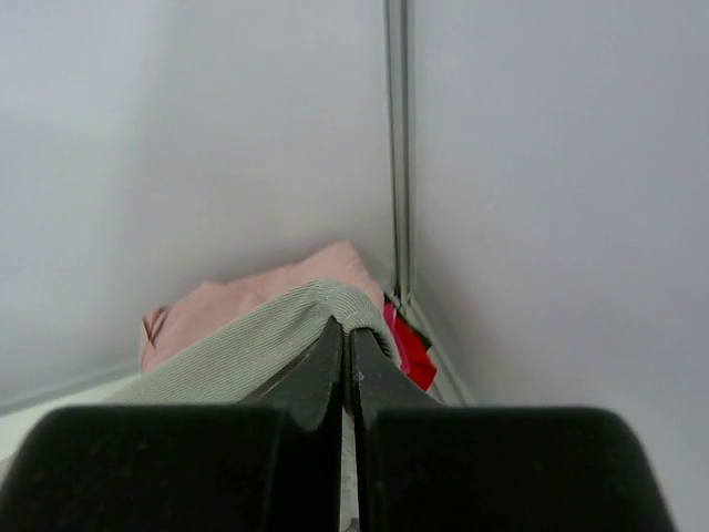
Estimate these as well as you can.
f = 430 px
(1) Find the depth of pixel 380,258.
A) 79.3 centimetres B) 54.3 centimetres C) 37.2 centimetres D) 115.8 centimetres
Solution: A
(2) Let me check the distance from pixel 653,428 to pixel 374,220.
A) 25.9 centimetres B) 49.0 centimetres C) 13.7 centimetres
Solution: B
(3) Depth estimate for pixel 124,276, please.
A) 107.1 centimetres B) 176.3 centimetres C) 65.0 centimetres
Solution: C
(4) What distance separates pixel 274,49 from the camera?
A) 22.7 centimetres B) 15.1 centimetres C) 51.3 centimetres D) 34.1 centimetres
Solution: C
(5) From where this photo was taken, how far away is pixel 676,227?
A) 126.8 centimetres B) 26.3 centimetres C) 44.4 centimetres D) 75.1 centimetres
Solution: B
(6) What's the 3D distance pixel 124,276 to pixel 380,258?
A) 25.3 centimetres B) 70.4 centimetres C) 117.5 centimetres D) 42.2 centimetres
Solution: D
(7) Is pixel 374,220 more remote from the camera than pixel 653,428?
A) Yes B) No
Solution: A
